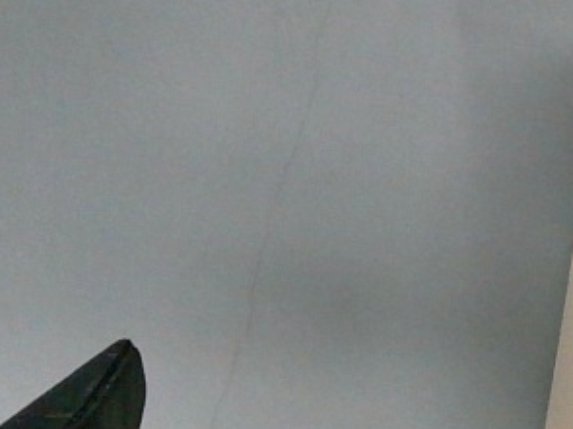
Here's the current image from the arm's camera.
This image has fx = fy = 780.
**Looking at this photo, is pixel [228, 424] farther from the camera than pixel [24, 418]? (yes/no)**
yes

**How far is pixel [144, 35] from pixel [47, 325]? Give it in inches.**
around 7.8 inches

**I'd like the distance from the camera to pixel [333, 226]. Give it in inches.**
around 18.8 inches

**Along the viewing direction, how far away is pixel [335, 51]? Give it in inches.**
around 20.2 inches

**How far away does pixel [144, 35] sit from the point where this was shot? Give it in inches.**
around 20.9 inches

**How far is pixel [348, 117] from where the picture was taken? Give it in inches.**
around 19.6 inches

